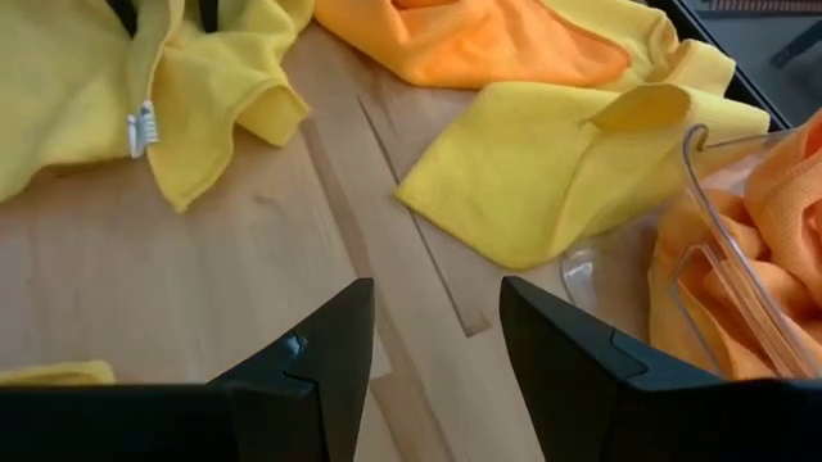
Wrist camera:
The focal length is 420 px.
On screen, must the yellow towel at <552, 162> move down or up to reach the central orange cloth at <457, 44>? Up
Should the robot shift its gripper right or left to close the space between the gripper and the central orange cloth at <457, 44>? Right
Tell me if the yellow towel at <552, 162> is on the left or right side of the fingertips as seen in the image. Right
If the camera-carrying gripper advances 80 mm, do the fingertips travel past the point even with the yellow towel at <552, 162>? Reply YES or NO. NO
